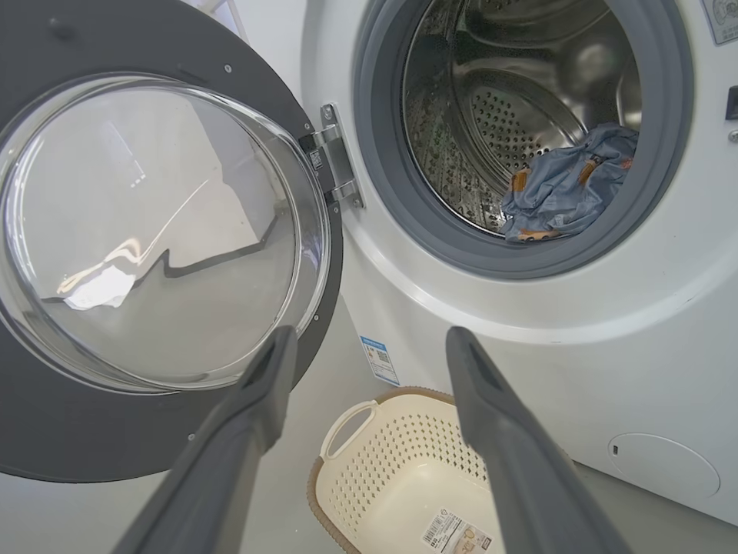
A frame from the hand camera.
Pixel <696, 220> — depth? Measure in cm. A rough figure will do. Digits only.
27
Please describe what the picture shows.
An open gripper is positioned in front of a white front-loading washing machine whose door is open, with a blue patterned cloth in the drum and a cream basket below.
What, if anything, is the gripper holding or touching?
The gripper is open and is not holding anything.
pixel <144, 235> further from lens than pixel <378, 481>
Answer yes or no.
no
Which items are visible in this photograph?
A washing machine with an open door, a blue patterned cloth, a cream basket and two gripper fingers are visible.
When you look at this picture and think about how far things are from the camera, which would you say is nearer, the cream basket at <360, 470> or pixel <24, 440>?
pixel <24, 440>
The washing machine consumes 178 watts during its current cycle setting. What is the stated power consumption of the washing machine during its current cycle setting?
178 watts
